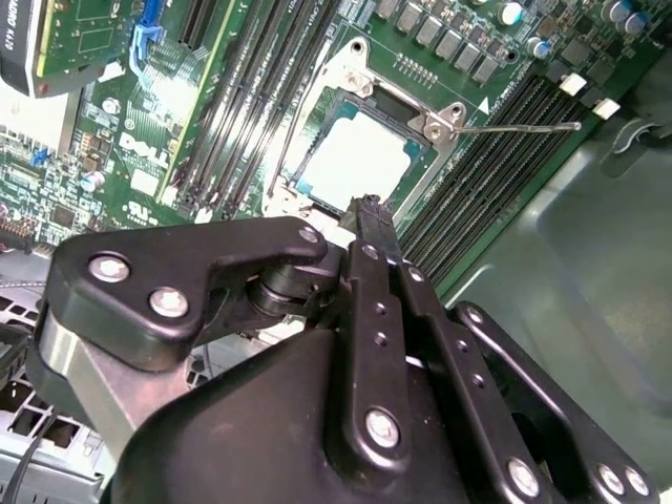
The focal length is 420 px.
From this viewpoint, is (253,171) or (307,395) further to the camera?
(253,171)

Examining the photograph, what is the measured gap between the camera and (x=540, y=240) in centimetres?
20.9

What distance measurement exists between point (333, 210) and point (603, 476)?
0.551 feet

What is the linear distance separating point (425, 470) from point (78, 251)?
0.069 meters

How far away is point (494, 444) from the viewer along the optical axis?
69 millimetres

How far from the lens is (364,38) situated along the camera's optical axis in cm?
18.4

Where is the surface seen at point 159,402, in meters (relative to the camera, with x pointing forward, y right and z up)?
(0.065, -0.028, -0.024)

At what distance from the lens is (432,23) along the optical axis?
17.5 centimetres

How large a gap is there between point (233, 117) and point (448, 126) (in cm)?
10.4

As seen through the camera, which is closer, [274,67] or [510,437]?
[510,437]

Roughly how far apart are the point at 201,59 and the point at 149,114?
0.040m

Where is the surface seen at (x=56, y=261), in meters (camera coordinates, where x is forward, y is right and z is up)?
(0.067, -0.045, -0.002)

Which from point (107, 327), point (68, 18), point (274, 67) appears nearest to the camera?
point (107, 327)

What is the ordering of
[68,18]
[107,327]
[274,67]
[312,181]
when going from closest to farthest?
[107,327] → [68,18] → [274,67] → [312,181]

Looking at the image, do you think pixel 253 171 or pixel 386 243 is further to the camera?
pixel 253 171

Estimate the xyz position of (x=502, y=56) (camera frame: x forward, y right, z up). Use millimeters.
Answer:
(186, 76, 87)

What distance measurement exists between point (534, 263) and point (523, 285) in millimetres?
12

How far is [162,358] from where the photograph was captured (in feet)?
0.220

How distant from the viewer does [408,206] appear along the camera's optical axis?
8.92 inches

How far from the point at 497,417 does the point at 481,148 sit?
0.516 ft

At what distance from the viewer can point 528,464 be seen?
6.9cm

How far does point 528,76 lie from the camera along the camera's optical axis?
189 mm

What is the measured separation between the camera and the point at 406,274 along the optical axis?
0.408ft
